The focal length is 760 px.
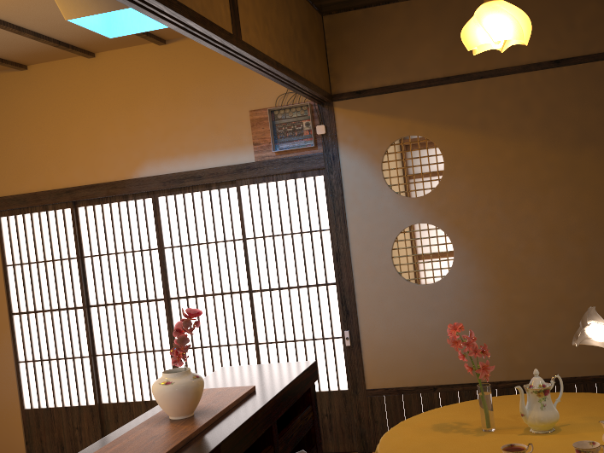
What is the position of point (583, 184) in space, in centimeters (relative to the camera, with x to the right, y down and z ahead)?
(180, -27, 481)

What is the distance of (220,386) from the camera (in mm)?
3293

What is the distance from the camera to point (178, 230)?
5595 mm

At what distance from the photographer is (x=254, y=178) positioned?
5397mm

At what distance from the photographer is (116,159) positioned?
222 inches

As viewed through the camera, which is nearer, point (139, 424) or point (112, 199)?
point (139, 424)

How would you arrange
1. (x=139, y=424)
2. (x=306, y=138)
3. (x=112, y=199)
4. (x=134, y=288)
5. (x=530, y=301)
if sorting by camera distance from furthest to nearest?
(x=134, y=288)
(x=112, y=199)
(x=306, y=138)
(x=530, y=301)
(x=139, y=424)

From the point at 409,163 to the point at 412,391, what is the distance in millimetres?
11261

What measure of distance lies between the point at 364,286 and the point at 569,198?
4.81 ft

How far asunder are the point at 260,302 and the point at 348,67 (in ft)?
9.62

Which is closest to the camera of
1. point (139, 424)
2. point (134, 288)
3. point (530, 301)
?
point (139, 424)

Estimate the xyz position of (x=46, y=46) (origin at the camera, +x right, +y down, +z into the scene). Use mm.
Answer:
(-1773, -1251, 5329)

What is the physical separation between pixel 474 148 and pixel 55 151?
10.2 ft

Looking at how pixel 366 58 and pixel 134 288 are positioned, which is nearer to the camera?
pixel 366 58

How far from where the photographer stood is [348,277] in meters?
5.22

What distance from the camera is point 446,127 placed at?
5.02m

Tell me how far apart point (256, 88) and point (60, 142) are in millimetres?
1594

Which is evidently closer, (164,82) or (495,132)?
(495,132)

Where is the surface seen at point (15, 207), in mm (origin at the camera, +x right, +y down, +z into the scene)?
(-2196, -143, 5874)

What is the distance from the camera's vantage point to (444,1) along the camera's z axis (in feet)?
16.4

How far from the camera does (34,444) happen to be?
5936mm

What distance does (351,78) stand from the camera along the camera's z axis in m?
5.18

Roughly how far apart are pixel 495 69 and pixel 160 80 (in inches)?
93.4
